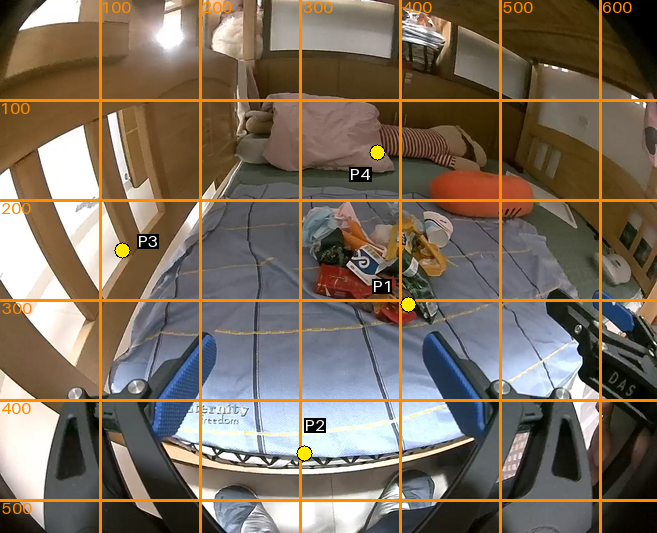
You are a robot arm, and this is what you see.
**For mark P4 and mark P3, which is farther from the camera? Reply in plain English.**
mark P4

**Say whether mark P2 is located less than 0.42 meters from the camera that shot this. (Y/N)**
Y

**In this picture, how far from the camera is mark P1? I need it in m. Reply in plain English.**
Close to 0.376 meters.

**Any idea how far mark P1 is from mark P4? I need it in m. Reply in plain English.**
About 0.734 meters, straight-line.

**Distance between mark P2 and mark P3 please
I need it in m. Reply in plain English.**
Best guess: 0.407 meters.

